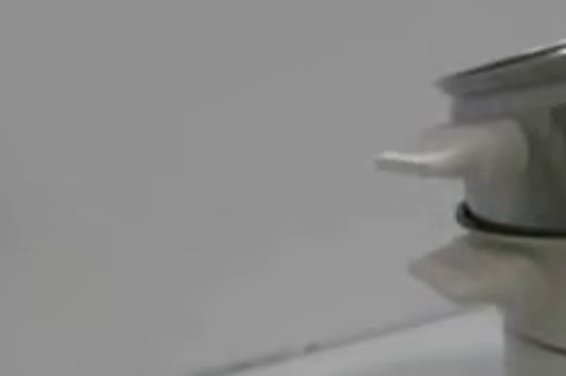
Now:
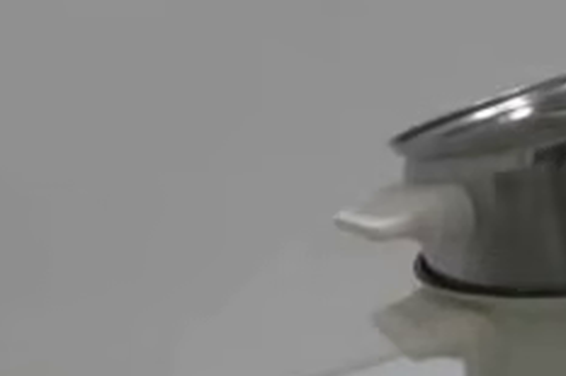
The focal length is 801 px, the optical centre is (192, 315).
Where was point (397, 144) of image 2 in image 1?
[444, 84]
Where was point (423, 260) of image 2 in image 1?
[466, 207]
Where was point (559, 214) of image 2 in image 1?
out of view
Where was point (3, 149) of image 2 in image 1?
[32, 94]
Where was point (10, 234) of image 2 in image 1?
[36, 181]
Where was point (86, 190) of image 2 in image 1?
[114, 139]
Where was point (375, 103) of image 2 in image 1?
[415, 58]
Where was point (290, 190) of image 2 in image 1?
[323, 146]
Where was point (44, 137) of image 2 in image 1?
[74, 83]
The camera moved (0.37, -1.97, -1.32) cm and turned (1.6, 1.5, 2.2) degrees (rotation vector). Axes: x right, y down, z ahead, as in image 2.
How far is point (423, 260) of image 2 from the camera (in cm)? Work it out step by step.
Same point in image 1: (466, 207)
Lens distortion: small
With the camera's turn undone = (466, 207) rotated by (-1.6, -1.5, -2.2) degrees = (438, 221)
Shift in y = 221 - 260 = -39 px
Pixels from centre = 221 - 315 = -94 px
Depth = (focal length * move down - pixels from centre * move ahead) / shift = (801 * (-1.97) - (-94) * (-1.32)) / (-39) = (-1577.97 - 124.08) / (-39) = -1702.05 / (-39) = 43.6 cm
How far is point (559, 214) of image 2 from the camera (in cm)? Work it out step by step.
Same point in image 1: out of view, so can't triangulate
Depth ~ 31.9 cm
